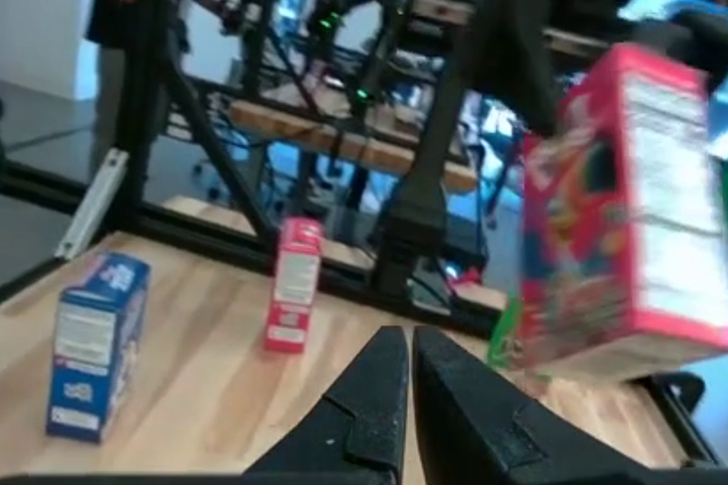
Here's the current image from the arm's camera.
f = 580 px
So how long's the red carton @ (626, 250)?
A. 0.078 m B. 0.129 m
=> B
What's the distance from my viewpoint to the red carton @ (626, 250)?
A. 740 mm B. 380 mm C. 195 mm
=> C
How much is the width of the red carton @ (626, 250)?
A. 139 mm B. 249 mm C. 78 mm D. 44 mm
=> C
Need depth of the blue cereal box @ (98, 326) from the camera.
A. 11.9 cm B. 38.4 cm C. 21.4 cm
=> B
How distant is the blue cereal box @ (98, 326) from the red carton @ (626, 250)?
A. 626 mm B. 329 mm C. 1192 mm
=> B
